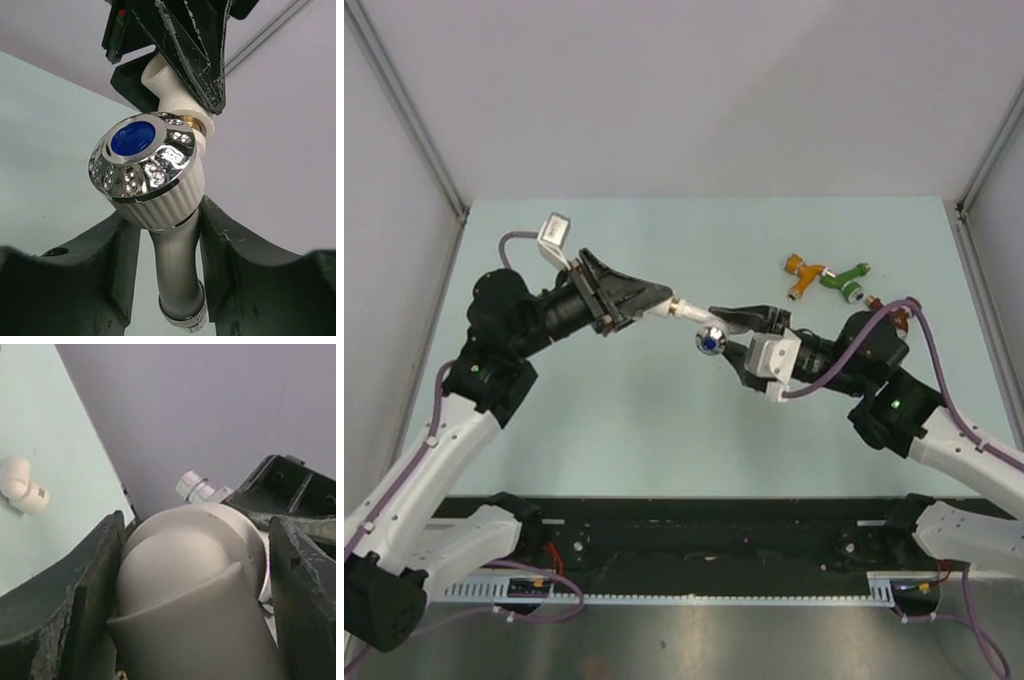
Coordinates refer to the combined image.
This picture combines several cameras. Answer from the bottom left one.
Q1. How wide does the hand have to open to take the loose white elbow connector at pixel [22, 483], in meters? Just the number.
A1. 0.035

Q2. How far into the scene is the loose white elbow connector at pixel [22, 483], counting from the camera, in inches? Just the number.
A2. 22.7

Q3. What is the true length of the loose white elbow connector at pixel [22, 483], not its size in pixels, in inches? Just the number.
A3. 2.9

